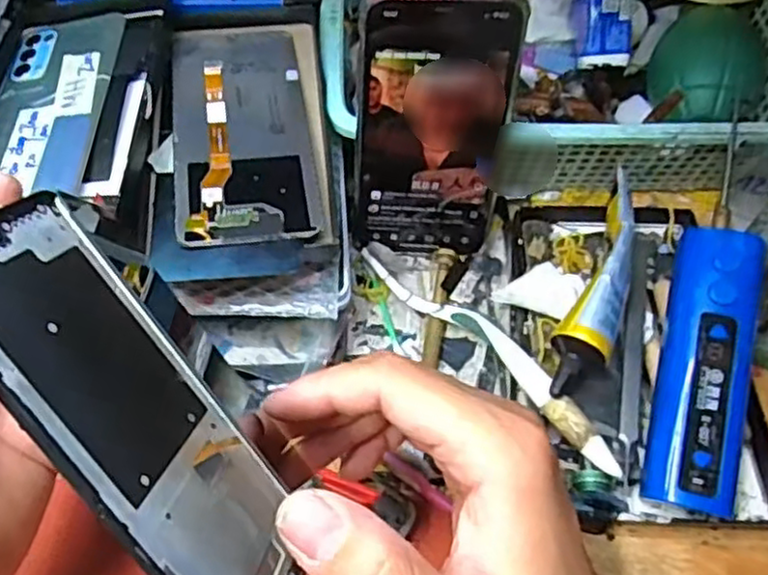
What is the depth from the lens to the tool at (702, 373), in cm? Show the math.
Edge pixels: (721, 228), (686, 510)
True size parallel to the image plane ~ 13.1 cm
Size in pixels = sqrt((721 - 686)**2 + (510 - 228)**2) = 284 px
Focal length ~ 710 px
Depth = focal length * true size / size in pixels = 710 * 13.1 / 284 = 32.8 cm
